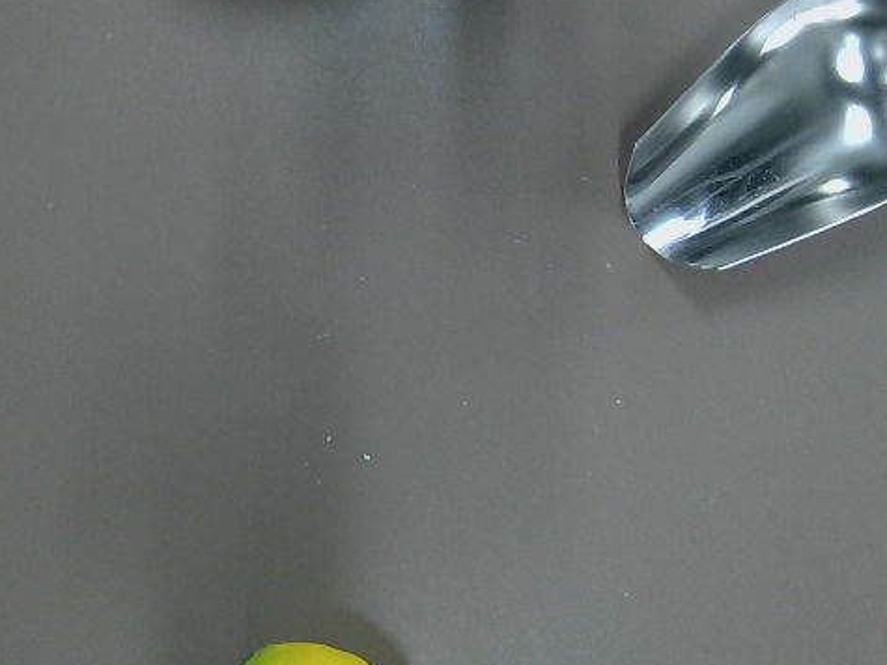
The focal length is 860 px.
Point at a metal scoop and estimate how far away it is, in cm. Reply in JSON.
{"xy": [837, 105], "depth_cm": 37.9}
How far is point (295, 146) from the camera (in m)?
0.411
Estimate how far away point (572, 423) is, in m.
0.398
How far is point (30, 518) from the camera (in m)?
0.400
